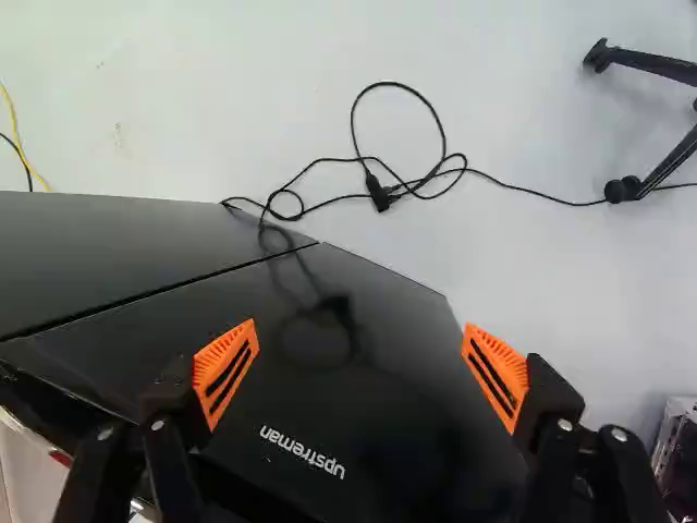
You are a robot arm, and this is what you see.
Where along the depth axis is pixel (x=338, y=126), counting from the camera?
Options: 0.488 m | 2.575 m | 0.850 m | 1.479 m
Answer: 0.850 m
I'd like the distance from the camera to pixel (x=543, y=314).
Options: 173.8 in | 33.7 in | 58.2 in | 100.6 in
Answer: 33.7 in
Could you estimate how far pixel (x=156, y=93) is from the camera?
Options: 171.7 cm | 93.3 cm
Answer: 93.3 cm
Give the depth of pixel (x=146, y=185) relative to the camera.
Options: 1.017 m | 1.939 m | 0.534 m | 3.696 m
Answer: 1.017 m
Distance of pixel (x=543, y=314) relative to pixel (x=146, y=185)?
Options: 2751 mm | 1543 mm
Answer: 1543 mm
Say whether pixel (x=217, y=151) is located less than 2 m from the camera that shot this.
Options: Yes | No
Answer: Yes
